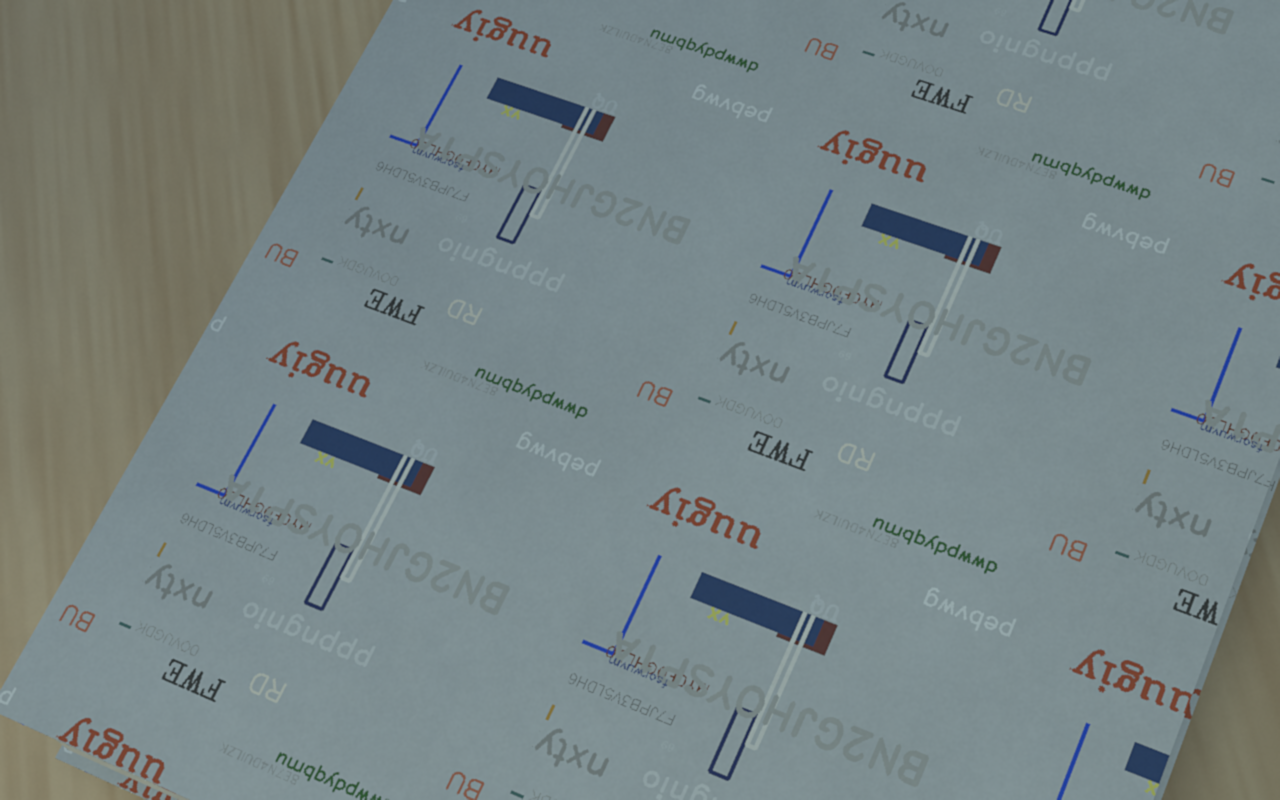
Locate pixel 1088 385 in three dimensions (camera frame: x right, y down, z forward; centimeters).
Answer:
(6.8, -0.2, 33.6)

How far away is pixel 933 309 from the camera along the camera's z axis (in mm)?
344

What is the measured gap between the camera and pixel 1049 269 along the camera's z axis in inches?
13.57

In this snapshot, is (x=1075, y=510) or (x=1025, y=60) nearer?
(x=1075, y=510)

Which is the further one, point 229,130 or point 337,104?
point 229,130

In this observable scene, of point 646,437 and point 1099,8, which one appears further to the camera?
point 1099,8

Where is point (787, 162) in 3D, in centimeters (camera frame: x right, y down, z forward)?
(2.4, -3.8, 35.8)

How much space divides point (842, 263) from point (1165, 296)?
0.164 feet

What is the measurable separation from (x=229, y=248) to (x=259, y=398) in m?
0.055

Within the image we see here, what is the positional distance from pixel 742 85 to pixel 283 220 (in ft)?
0.259

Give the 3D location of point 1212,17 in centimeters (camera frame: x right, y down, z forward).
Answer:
(9.3, -6.2, 36.0)

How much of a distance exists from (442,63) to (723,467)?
3.50 inches

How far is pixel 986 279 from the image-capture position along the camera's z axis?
34.5cm

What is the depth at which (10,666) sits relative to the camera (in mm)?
368

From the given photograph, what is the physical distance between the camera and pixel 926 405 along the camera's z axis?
338 millimetres

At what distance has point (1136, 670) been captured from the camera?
0.317m

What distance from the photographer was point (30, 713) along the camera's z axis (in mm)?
333

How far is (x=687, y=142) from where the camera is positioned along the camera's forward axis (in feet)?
1.185

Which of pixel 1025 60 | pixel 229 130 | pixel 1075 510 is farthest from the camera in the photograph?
pixel 229 130

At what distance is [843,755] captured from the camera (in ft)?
1.040

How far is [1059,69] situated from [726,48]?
55mm

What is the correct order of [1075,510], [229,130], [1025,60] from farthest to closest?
[229,130]
[1025,60]
[1075,510]

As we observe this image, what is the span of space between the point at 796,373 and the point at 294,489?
0.080 meters
